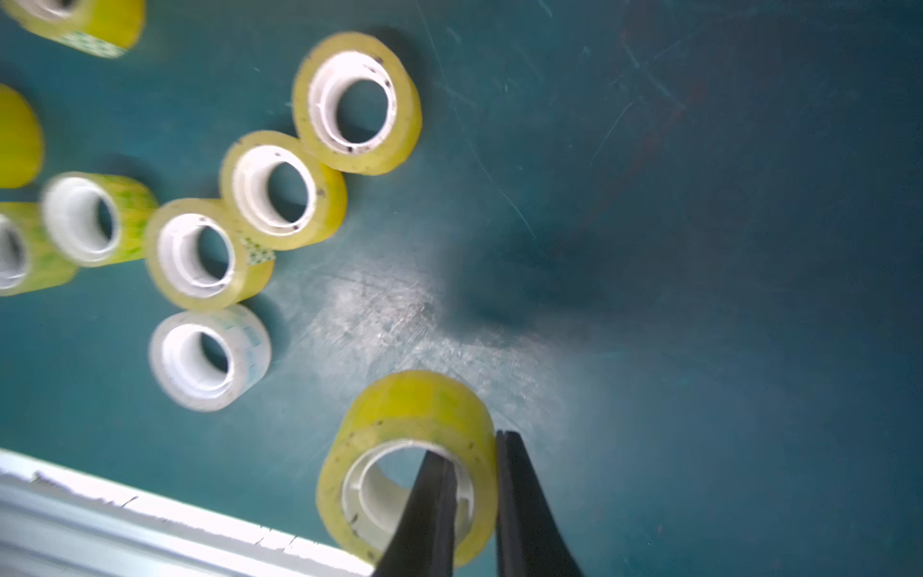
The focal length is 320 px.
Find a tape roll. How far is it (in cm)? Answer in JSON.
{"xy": [351, 56], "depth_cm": 12.9}
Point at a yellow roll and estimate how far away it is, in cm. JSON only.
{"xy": [264, 149], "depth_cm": 13.7}
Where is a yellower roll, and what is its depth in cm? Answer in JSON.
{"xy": [97, 27], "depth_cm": 13.6}
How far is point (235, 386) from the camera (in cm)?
15.2
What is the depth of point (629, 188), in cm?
14.2
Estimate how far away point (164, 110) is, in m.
0.152
